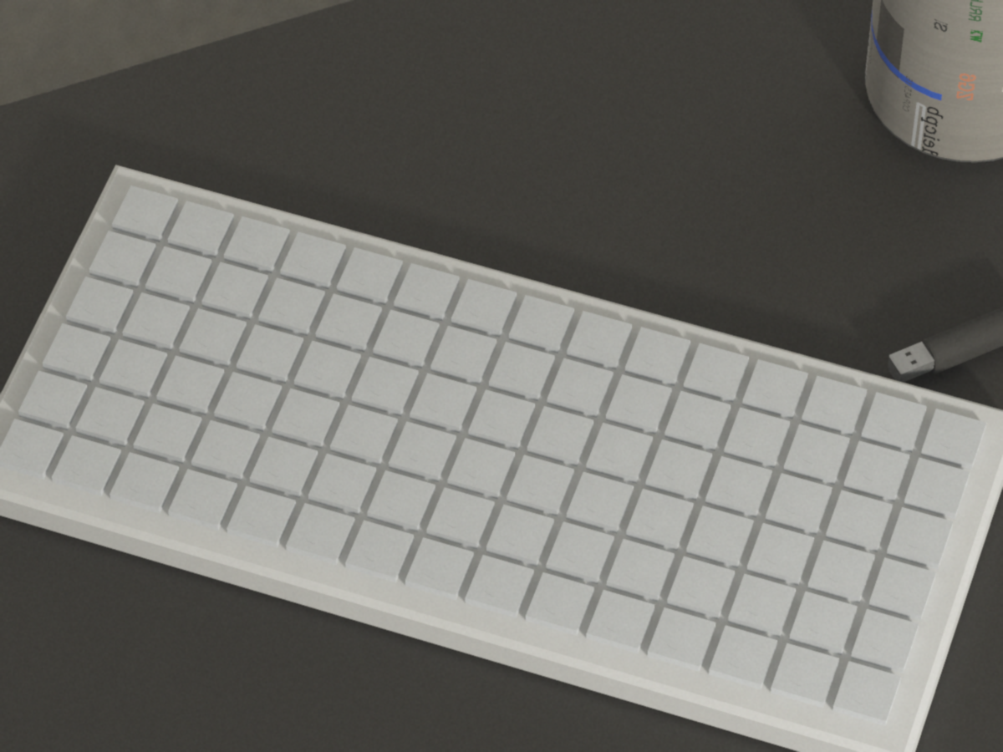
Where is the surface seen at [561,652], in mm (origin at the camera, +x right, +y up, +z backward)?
(18, -82, -1216)

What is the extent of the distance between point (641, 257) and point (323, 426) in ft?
0.414

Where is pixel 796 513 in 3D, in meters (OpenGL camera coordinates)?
(0.089, -0.041, -1.240)

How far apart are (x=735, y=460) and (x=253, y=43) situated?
0.236 m

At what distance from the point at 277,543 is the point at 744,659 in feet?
0.475

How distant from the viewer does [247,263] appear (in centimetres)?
129.5

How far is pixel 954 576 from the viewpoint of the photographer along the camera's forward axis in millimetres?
1230

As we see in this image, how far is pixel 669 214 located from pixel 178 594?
0.685ft

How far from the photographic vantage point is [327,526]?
4.061 ft

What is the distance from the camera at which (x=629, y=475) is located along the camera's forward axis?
1248 millimetres

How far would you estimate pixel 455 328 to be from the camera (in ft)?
4.197

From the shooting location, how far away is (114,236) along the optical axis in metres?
1.300

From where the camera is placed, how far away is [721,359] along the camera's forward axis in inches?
50.08

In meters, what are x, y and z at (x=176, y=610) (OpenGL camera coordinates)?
(-0.098, -0.071, -1.241)

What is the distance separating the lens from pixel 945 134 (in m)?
1.322

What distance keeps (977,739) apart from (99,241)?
32.0cm

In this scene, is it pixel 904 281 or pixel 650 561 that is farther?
pixel 904 281

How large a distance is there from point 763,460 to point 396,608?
122 millimetres

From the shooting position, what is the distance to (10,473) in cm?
125.3
